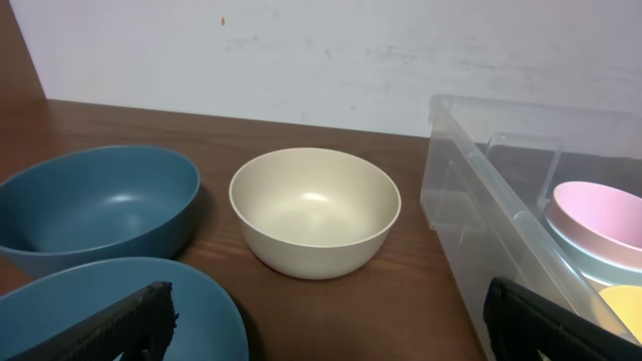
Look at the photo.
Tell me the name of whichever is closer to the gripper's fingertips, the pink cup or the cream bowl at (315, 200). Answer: The pink cup.
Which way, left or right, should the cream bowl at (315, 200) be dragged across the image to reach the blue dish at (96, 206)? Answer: Left.
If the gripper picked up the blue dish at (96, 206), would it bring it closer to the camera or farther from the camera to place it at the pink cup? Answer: Closer.
